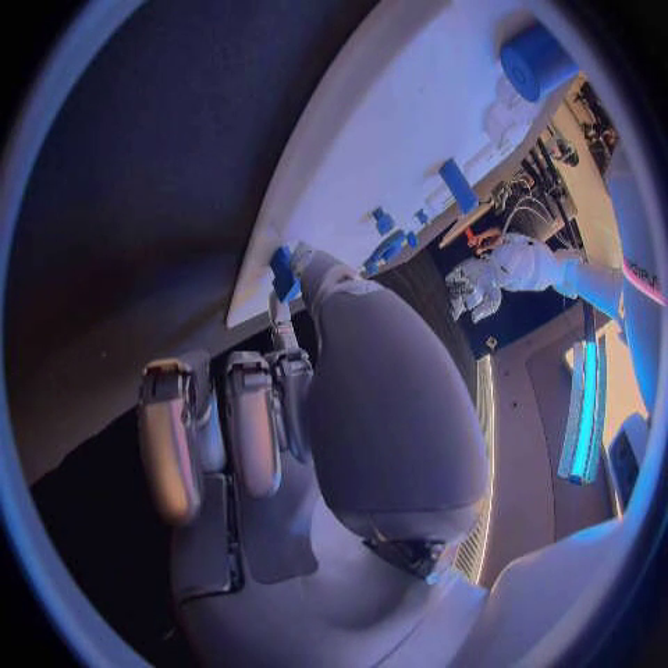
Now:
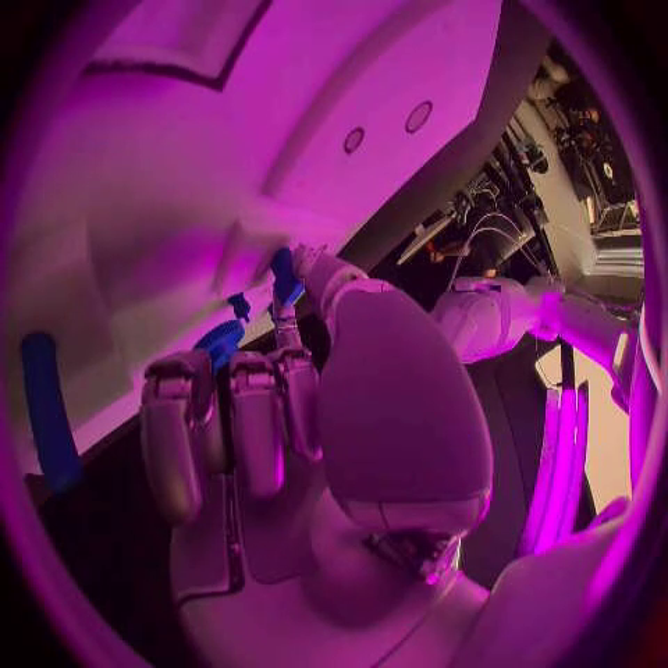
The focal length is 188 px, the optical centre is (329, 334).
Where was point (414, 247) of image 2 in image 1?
[454, 231]
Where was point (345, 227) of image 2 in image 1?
hidden
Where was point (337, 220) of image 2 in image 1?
hidden
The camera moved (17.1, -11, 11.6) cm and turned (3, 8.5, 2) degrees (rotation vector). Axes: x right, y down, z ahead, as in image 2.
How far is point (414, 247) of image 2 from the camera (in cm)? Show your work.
In image 1: (454, 231)
Lens distortion: too large to triangulate
Depth by eye ≈ 138.6 cm
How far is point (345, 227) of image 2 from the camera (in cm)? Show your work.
In image 1: hidden, so can't triangulate
Depth by eye ≈ 17.8 cm
